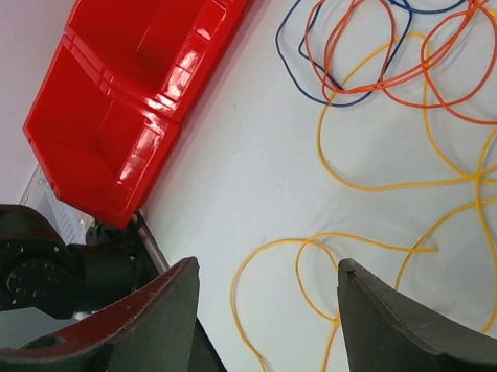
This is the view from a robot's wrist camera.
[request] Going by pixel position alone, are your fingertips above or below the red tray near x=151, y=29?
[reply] Below
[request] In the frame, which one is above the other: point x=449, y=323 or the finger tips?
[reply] The finger tips
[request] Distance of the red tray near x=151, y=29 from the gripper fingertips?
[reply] Approximately 41.2 centimeters
